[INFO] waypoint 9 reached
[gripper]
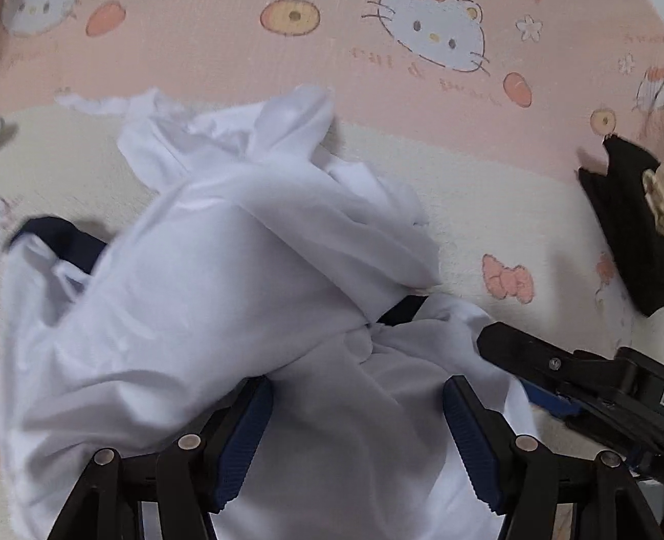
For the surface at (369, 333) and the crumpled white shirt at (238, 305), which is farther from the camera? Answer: My answer is the surface at (369, 333).
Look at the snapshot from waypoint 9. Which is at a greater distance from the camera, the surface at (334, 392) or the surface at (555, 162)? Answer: I think the surface at (555, 162).
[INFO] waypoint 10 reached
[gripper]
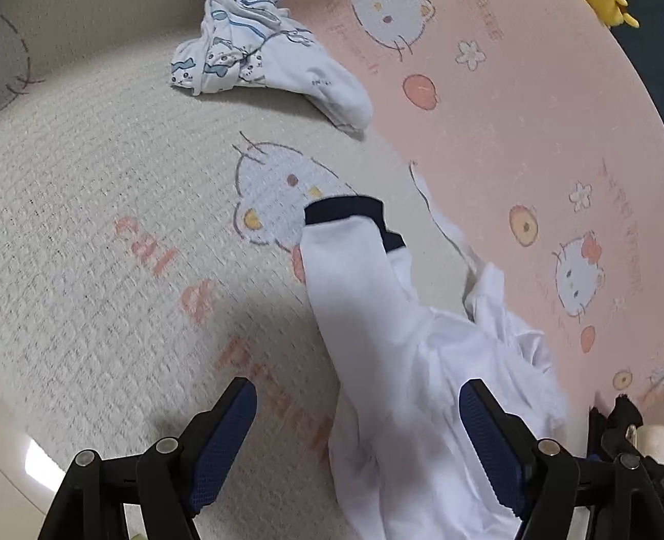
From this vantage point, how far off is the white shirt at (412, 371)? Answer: Its depth is about 17.1 centimeters.
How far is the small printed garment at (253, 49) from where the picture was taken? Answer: About 19.1 centimeters.
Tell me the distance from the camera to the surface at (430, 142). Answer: Estimated at 41.0 centimeters.
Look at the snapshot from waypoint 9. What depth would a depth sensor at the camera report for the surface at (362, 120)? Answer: 24.9 centimeters or so.
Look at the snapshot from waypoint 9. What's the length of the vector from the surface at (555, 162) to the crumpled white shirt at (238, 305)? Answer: Around 43.3 centimeters, point to point.
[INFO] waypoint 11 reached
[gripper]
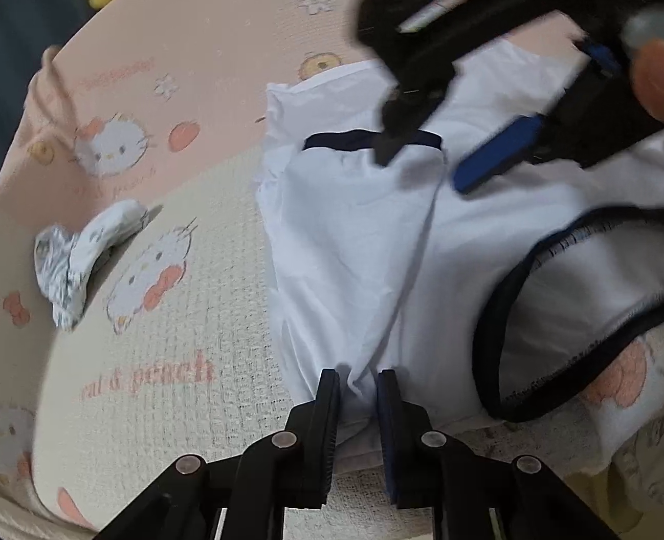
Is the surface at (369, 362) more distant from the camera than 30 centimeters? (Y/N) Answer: N
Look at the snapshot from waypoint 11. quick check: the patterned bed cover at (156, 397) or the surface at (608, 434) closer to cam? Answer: The surface at (608, 434) sits closer.
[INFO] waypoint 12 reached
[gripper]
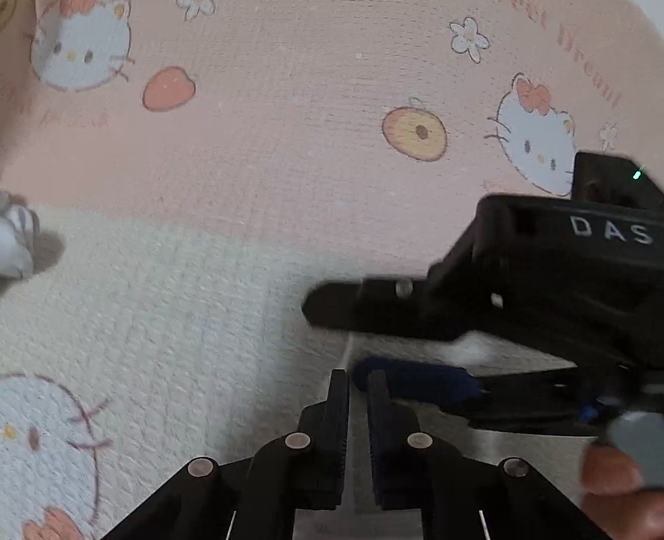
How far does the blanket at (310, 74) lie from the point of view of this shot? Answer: 26.7 centimeters.
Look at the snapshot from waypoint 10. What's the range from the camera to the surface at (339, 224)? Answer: It's roughly 17.6 centimeters from the lens.
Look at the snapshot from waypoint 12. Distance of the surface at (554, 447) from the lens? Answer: Somewhere near 11.4 centimeters.
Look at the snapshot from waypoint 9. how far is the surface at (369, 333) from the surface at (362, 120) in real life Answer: Estimated: 19.4 centimeters.
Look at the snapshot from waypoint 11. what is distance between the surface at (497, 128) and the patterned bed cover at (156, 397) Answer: About 29.7 centimeters.
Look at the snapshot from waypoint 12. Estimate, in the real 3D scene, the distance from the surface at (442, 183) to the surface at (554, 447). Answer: Approximately 20.6 centimeters.
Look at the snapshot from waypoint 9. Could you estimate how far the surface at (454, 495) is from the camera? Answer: Its depth is about 10.9 centimeters.
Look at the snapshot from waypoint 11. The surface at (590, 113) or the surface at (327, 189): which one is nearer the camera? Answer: The closer one is the surface at (590, 113).
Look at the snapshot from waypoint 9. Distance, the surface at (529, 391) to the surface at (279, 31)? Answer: About 39.4 centimeters.
